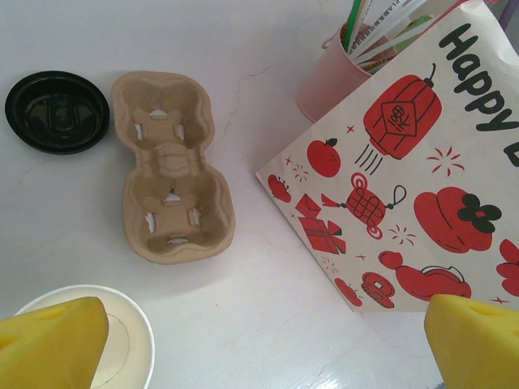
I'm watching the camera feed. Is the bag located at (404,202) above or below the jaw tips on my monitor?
above
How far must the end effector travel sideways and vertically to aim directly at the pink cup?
9.2 centimeters to the right, then 3.2 centimeters up
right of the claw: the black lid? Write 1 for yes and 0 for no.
0
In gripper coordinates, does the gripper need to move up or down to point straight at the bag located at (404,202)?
down
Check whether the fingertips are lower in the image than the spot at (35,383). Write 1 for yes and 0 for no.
0
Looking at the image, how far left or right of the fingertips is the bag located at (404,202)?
11.1 centimeters to the right
